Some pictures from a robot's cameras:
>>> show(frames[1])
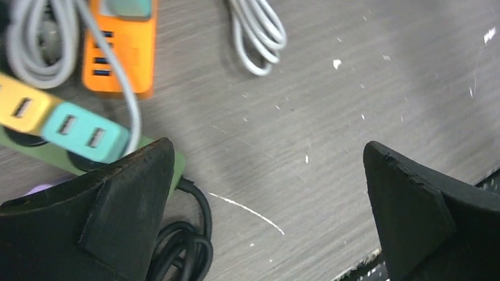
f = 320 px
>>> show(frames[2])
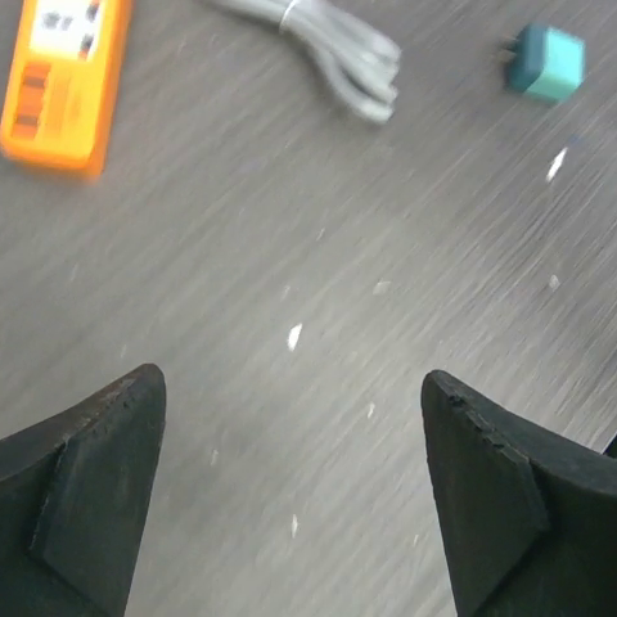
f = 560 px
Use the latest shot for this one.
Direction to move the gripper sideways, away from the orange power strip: right.
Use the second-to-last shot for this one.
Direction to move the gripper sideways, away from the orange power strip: right.
